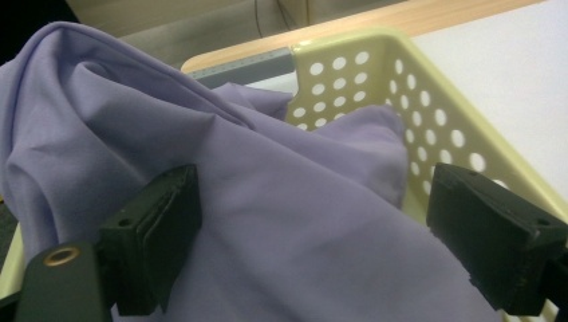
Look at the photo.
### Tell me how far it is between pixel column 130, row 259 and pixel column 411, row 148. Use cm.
About 16.7 cm, straight-line.

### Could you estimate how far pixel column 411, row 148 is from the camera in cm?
Maybe 18.2 cm.

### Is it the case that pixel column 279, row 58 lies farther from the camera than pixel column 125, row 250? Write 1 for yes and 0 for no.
1

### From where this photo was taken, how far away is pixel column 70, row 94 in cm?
Its depth is about 8.2 cm.

